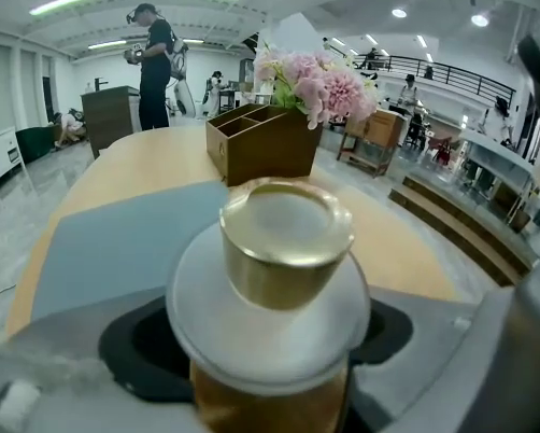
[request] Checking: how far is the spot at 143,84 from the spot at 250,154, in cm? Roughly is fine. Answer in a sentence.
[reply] Taking depth into account, the spot at 143,84 and the spot at 250,154 are 171 cm apart.
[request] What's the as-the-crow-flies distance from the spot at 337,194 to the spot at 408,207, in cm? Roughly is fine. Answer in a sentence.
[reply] From the spot at 337,194 to the spot at 408,207 it is 145 cm.
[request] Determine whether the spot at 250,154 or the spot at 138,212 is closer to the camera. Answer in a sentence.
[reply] Of the spot at 250,154 and the spot at 138,212, nearest the camera position is the spot at 138,212.
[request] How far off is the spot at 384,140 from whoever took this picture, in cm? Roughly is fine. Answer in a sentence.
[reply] The spot at 384,140 is at a depth of 138 cm.
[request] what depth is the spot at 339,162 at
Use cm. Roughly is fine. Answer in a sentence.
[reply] The spot at 339,162 is at a depth of 194 cm.
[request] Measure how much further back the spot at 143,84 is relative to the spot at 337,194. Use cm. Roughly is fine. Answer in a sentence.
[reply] Seen from the camera, the spot at 143,84 lies further off than the spot at 337,194 by about 68 cm.
